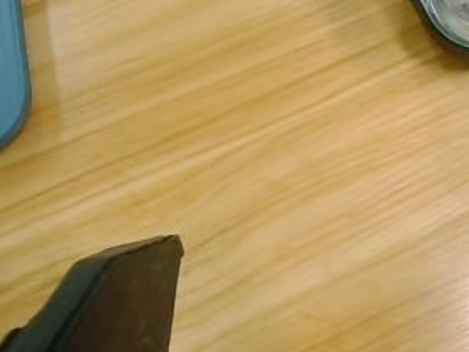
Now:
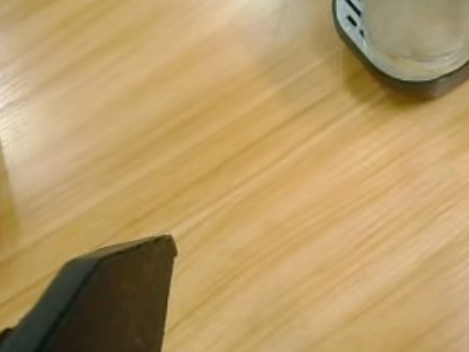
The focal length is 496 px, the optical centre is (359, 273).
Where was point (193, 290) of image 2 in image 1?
[226, 212]
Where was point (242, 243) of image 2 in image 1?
[278, 175]
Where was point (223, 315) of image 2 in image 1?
[252, 240]
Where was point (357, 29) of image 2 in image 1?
out of view
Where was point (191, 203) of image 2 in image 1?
[234, 127]
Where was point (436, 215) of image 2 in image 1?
[464, 180]
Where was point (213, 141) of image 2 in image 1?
[263, 69]
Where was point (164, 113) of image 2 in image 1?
[219, 32]
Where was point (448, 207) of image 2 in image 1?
out of view
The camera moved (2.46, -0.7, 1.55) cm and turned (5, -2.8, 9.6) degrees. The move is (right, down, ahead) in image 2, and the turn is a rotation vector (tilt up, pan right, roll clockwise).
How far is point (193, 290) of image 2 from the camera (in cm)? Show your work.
Same point in image 1: (226, 212)
Lens distortion: small
Without the rotation = (226, 212) rotated by (-5, 2.8, -9.6) degrees = (248, 276)
Shift in x = 248 - 193 = 55 px
Pixels from centre = 248 - 359 = -111 px
Depth = (focal length · move right - pixels from centre · move ahead) / shift = (496 · 2.46 - (-111) · 1.55) / 55 = (1220.16 - (-172.05)) / 55 = 1392.21 / 55 = 25.3 cm
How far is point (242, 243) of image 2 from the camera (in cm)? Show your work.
Same point in image 1: (278, 175)
Lens distortion: small
Without the rotation = (278, 175) rotated by (-5, 2.8, -9.6) degrees = (292, 232)
Shift in x = 292 - 242 = 50 px
Pixels from centre = 292 - 359 = -67 px
Depth = (focal length · move right - pixels from centre · move ahead) / shift = (496 · 2.46 - (-67) · 1.55) / 50 = (1220.16 - (-103.85)) / 50 = 1324.01 / 50 = 26.5 cm
